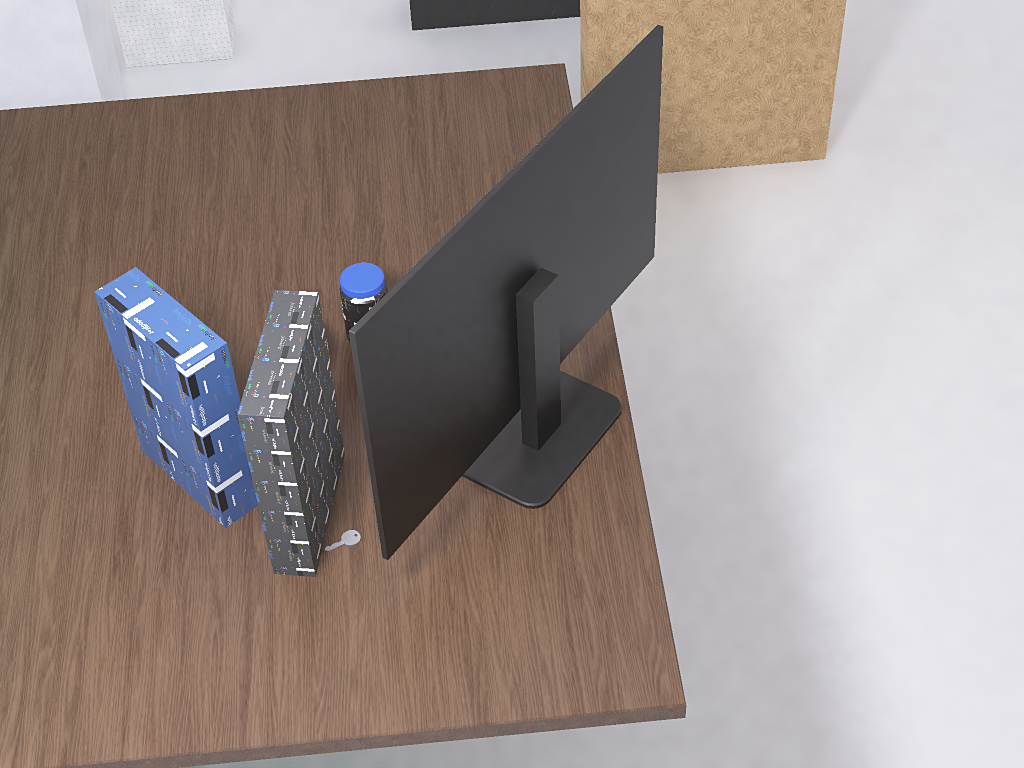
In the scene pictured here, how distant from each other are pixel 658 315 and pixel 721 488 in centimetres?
45.5

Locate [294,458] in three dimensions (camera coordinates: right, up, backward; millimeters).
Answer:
(-248, -85, -1907)

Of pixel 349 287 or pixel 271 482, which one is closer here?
pixel 271 482

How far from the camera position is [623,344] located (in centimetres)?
328.1

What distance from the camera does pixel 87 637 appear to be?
2.01 meters

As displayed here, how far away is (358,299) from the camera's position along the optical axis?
2252 millimetres

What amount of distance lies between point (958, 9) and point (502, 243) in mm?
2468

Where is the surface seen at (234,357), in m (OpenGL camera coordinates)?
(-0.385, 0.037, -2.321)

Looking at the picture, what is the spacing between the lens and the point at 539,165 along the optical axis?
1.91 metres

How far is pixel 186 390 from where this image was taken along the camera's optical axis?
1.94 m

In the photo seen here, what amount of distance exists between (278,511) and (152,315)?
27.3 centimetres

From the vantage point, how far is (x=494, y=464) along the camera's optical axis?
216.1cm

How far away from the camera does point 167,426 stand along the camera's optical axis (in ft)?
6.78

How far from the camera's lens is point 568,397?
223.6 centimetres

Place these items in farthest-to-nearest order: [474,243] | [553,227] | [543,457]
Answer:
[543,457] → [553,227] → [474,243]

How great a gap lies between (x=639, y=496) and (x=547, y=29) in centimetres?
211.8

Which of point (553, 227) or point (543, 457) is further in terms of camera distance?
point (543, 457)

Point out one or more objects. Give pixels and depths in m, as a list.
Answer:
- monitor (513, 314): 2.006 m
